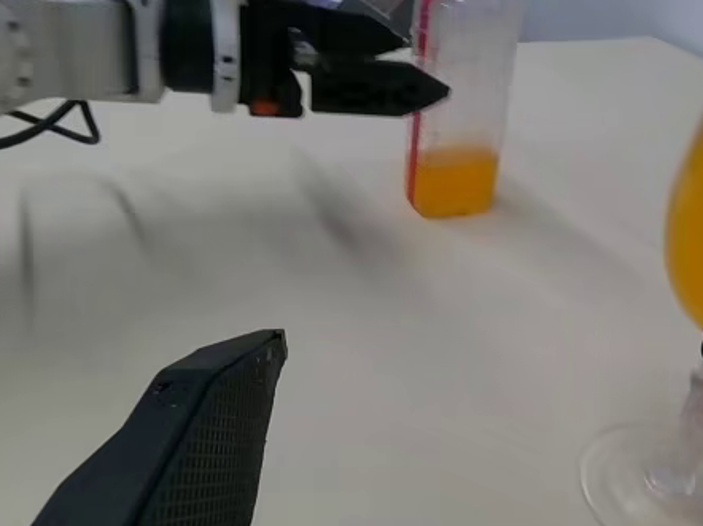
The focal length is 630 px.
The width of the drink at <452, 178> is 6.0 cm.
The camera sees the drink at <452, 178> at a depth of 41.2 cm.
